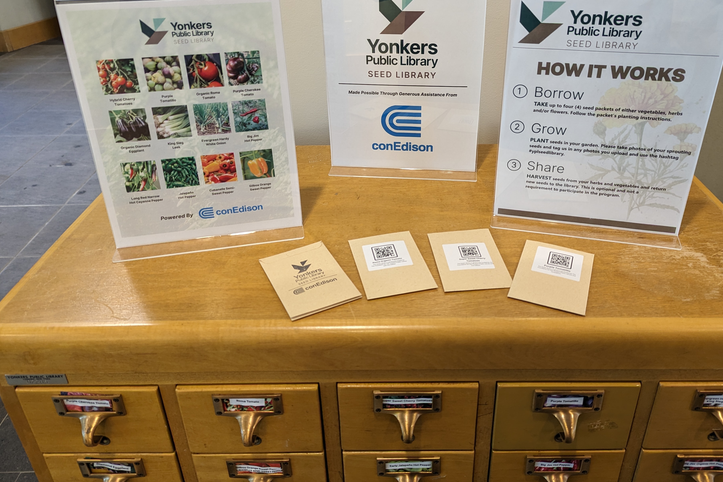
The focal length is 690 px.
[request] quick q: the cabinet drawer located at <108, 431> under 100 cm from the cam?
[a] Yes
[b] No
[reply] a
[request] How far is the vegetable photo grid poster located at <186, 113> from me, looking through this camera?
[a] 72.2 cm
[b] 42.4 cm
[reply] a
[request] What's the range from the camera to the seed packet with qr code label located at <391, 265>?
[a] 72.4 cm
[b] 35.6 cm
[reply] a
